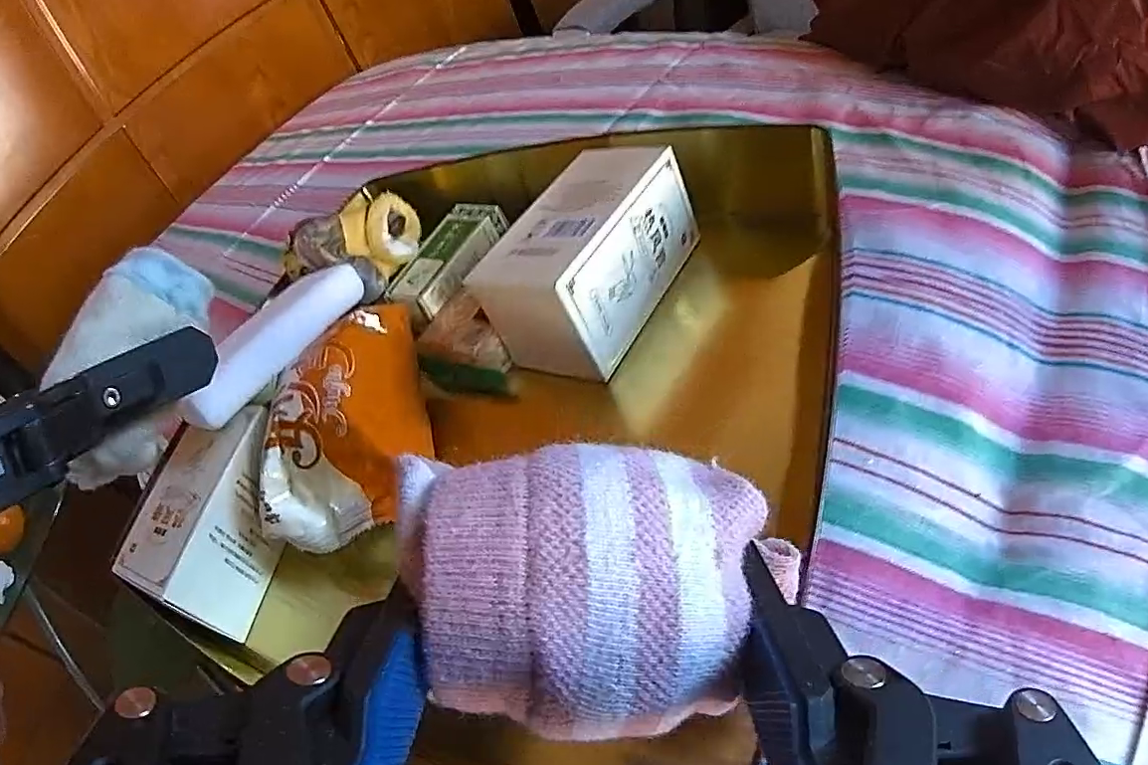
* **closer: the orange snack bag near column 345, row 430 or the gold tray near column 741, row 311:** orange snack bag
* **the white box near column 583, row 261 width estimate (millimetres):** 67
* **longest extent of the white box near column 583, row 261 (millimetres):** 113
